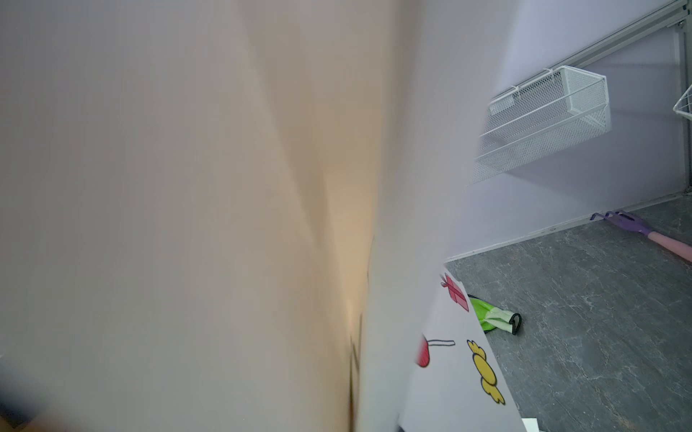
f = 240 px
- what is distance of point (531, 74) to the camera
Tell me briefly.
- Point (531, 74) is at a depth of 0.559 meters.
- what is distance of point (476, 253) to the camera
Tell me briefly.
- Point (476, 253) is at a depth of 0.774 meters.
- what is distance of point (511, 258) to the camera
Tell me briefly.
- Point (511, 258) is at a depth of 0.692 meters.
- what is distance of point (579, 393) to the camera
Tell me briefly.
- Point (579, 393) is at a depth of 0.424 meters.
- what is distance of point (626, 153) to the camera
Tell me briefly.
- Point (626, 153) is at a depth of 0.581 meters.
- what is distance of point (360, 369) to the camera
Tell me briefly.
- Point (360, 369) is at a depth of 0.065 meters.
